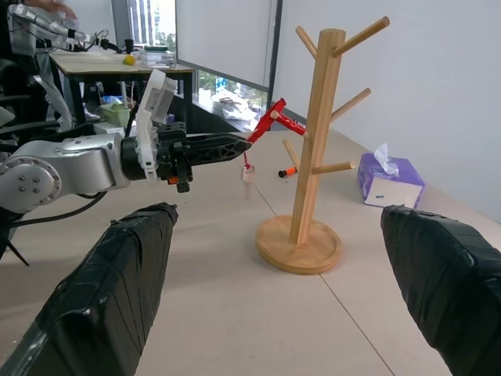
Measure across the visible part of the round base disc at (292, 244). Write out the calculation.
True size ≈ 12.0 cm
Edge pixels: (255, 237), (340, 254)
Size in the image = √((340 - 255)² + (254 - 237)²) = 87 px
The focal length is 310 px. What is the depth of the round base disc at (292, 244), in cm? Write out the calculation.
Depth = focal length · true size / size in the image = 310 · 12.0 / 87 = 42.8 cm
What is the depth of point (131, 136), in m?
0.37
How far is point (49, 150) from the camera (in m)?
0.30
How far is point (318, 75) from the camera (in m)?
0.34
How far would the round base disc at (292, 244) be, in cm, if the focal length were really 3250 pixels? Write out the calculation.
Depth = focal length · true size / size in the image = 3250 · 12.0 / 87 = 448.3 cm
